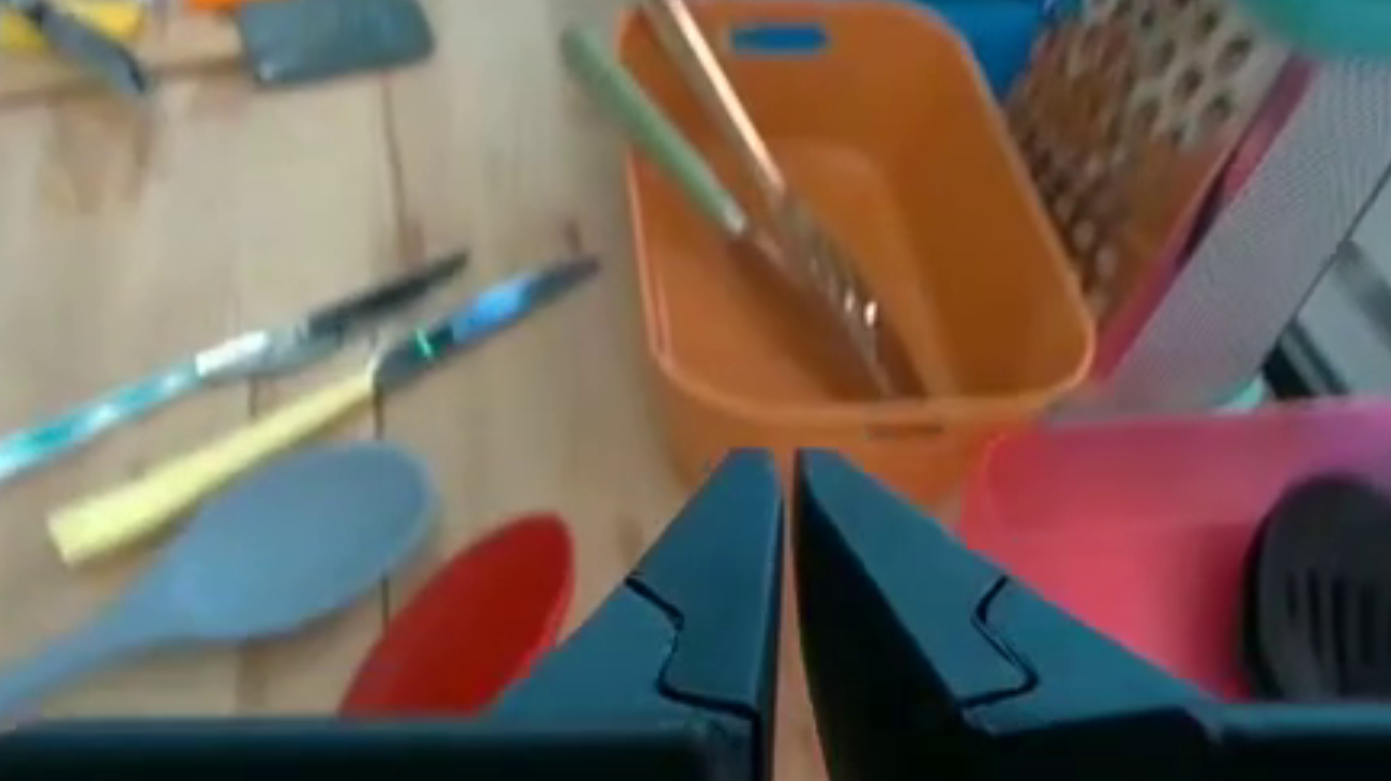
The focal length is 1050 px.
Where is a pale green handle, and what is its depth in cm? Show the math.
Pixel: (605, 78)
Opposite edges: (564, 32), (744, 234)
Apparent span = √((744 − 564)² + (234 − 32)²) = 271 px
Actual span ≈ 10.6 cm
Distance = focal length × actual span / apparent span = 1050 × 10.6 / 271 = 41.1 cm
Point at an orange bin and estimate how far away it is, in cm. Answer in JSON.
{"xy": [849, 69], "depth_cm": 45.7}
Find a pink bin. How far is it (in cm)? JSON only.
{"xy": [1113, 509], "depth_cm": 37.6}
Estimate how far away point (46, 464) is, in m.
0.35
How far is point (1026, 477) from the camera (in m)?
0.35
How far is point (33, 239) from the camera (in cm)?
40.8
